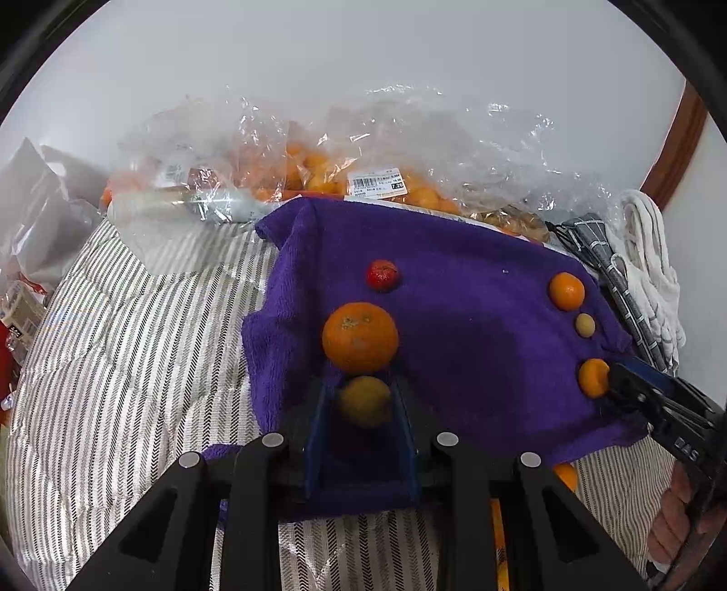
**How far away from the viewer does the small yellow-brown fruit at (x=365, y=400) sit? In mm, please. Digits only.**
122

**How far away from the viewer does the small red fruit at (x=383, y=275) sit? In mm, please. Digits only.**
191

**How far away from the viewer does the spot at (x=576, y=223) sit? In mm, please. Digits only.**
311

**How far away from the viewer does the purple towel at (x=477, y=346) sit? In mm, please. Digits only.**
188

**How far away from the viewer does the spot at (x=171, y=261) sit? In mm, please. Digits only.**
187

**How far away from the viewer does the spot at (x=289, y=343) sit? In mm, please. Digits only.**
124

